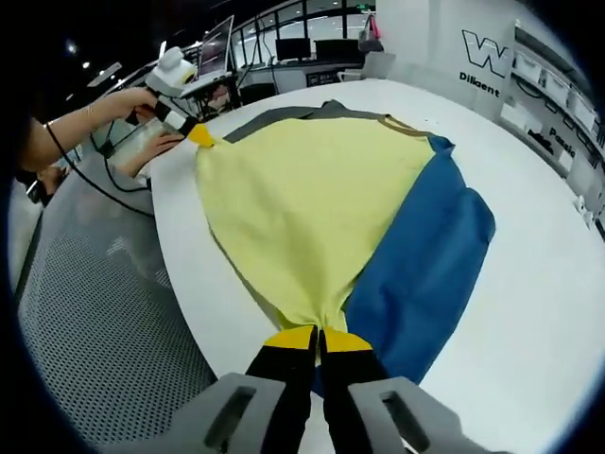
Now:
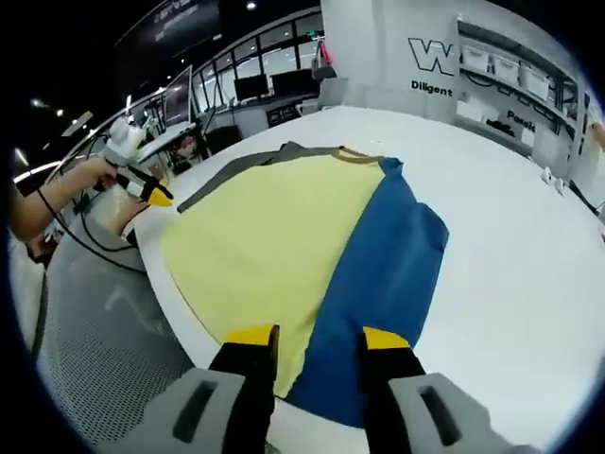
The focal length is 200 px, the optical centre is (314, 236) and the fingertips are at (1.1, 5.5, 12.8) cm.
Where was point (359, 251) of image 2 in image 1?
[407, 224]
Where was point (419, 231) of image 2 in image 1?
[468, 218]
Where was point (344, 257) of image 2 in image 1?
[393, 226]
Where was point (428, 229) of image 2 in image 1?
[477, 218]
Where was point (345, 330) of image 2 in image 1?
[381, 306]
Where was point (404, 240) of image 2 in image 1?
[453, 223]
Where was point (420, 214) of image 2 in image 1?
[470, 200]
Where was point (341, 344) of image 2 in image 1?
[377, 321]
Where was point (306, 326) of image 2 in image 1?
[347, 289]
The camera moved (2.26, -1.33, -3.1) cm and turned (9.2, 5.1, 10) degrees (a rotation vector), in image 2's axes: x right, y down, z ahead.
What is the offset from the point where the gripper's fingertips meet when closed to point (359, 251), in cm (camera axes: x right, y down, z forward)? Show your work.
Same point in image 1: (407, 224)
Lens distortion: too large to triangulate
Depth by eye ≈ 21.1 cm
Right of the camera ≈ 4.9 cm
Down from the camera ≈ 1.7 cm
From the fingertips = (right, down, depth) − fingertips = (4.9, 1.7, 21.1) − (1.1, 5.5, 12.8) = (3.8, -3.8, 8.3) cm
Would the fingertips close on that exact spot? no
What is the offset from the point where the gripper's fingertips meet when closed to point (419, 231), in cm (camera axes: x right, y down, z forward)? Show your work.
Same point in image 1: (468, 218)
Lens distortion: too large to triangulate
Depth by eye ≈ 22.5 cm
Right of the camera ≈ 13.0 cm
Down from the camera ≈ -0.6 cm
From the fingertips = (right, down, depth) − fingertips = (13.0, -0.6, 22.5) − (1.1, 5.5, 12.8) = (11.9, -6.1, 9.7) cm
Would the fingertips close on that exact spot? no
